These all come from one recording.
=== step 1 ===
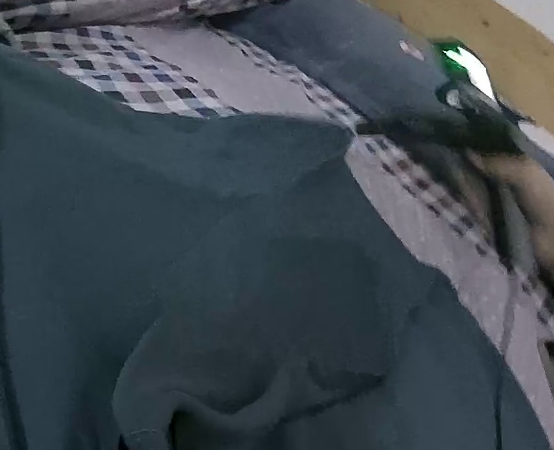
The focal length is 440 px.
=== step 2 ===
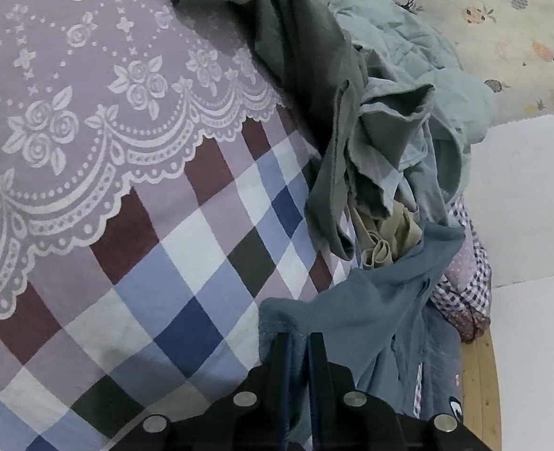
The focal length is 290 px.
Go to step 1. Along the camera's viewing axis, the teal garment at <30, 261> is 17.2 centimeters out.
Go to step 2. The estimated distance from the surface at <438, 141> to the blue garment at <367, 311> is 41.6 centimeters.
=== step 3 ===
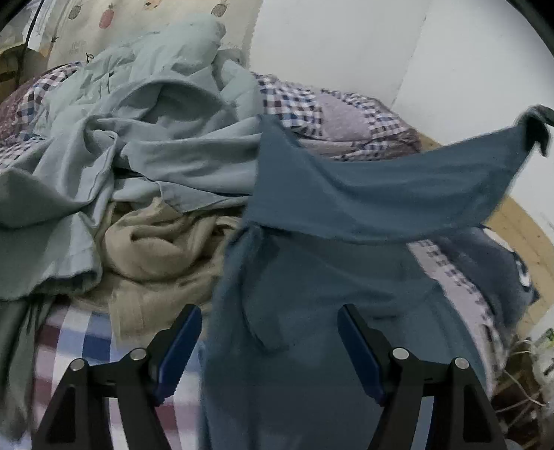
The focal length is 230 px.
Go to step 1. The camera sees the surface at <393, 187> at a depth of 65.8 centimeters.
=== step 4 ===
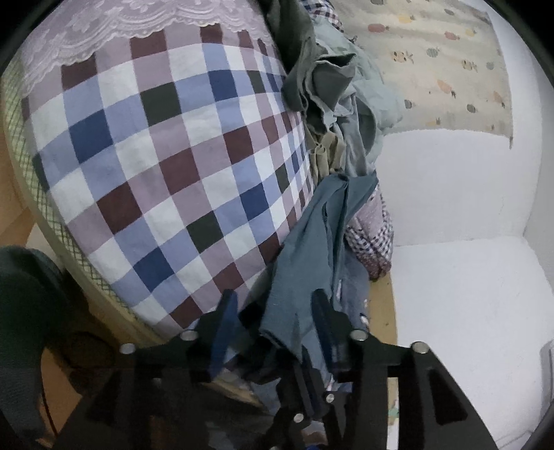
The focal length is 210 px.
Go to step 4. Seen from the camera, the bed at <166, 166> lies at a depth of 11.8 centimeters.
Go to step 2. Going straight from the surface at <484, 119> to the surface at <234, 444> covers 77.3 centimeters.
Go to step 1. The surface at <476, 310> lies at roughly 48.9 centimeters from the camera.
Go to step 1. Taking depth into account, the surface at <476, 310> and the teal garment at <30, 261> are 47.9 centimeters apart.
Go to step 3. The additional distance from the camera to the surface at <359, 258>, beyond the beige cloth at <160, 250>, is 19.2 centimeters.
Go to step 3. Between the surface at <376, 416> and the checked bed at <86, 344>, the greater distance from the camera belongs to the surface at <376, 416>.
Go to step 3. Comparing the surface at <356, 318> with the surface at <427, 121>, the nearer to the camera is the surface at <356, 318>.
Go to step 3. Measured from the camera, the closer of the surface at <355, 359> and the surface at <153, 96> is the surface at <355, 359>.
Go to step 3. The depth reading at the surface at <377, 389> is 5.7 centimeters.
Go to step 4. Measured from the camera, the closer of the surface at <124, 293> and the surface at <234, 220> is the surface at <124, 293>.
